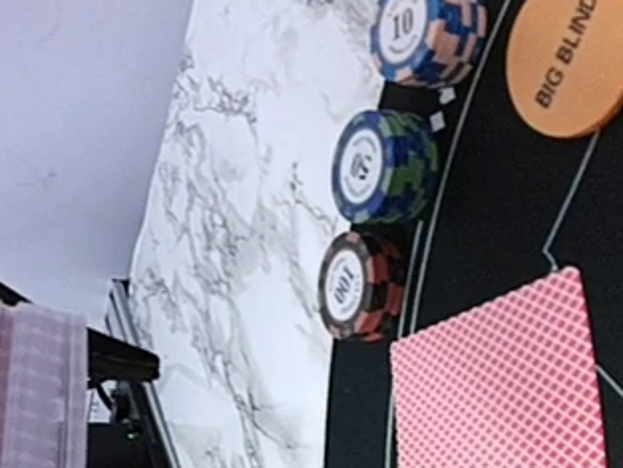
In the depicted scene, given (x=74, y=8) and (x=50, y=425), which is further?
(x=74, y=8)

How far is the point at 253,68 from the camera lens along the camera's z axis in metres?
0.395

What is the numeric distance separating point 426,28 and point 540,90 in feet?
0.142

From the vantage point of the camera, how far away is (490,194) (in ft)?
0.686

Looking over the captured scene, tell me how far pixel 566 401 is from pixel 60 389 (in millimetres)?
128

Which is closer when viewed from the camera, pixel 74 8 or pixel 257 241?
pixel 257 241

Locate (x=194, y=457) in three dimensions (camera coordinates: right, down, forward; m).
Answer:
(-0.072, 0.142, 0.416)

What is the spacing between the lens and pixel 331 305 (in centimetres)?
26.0

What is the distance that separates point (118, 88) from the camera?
1.923 feet

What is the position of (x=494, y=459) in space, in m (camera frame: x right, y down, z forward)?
(0.056, 0.064, 0.191)

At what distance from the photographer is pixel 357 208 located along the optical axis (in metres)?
0.238

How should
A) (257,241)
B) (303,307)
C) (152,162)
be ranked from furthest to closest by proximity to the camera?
(152,162) → (257,241) → (303,307)

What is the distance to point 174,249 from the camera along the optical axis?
0.501 metres

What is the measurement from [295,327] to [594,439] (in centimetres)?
17.8

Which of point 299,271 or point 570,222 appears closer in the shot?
point 570,222

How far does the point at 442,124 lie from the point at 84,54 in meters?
0.421

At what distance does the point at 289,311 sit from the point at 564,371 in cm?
17.1

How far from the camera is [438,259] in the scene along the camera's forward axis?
0.748ft

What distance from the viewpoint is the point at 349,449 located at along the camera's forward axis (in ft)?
0.849

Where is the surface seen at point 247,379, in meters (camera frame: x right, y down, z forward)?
(-0.033, 0.077, 0.357)

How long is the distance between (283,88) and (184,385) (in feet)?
0.690

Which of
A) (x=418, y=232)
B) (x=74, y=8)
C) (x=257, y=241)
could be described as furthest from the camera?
(x=74, y=8)

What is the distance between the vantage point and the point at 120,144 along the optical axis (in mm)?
616
